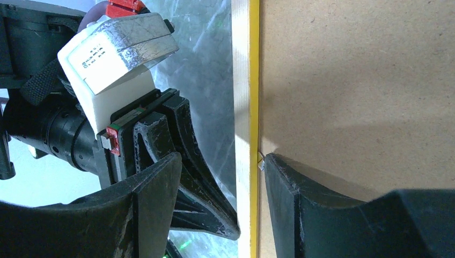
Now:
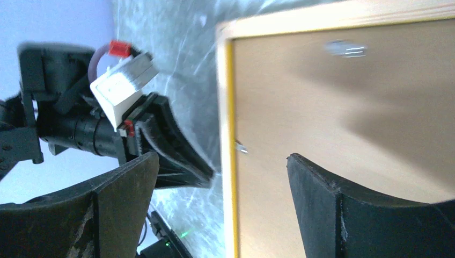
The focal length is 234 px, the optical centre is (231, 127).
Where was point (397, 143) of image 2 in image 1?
out of view
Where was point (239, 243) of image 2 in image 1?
out of view
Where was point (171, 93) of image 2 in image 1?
[163, 79]
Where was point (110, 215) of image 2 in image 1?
on the gripper
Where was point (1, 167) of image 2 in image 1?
moved
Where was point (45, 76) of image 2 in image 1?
moved
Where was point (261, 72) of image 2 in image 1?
[314, 45]
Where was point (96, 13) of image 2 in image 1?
out of view
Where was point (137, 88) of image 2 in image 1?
moved
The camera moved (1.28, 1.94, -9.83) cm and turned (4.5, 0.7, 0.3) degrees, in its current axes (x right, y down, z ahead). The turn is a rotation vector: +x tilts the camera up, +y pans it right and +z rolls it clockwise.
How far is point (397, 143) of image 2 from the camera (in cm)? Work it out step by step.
Match in image 1: out of view, so can't triangulate
Depth by eye ≈ 15.0 cm
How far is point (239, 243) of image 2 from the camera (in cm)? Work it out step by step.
Match in image 1: out of view, so can't triangulate
Depth by eye ≈ 30.1 cm
